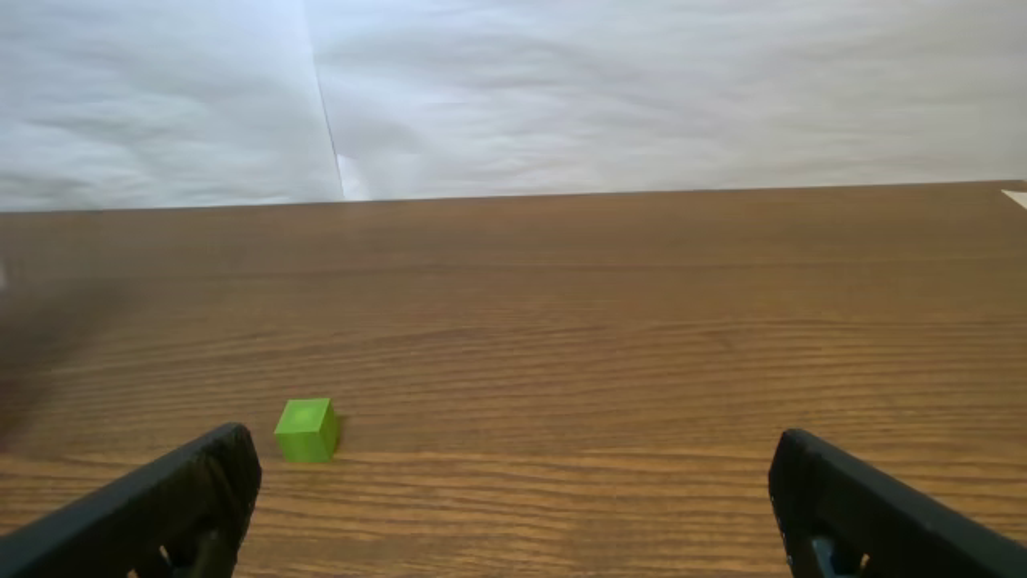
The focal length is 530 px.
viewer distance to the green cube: 0.309 metres
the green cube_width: 0.037 metres
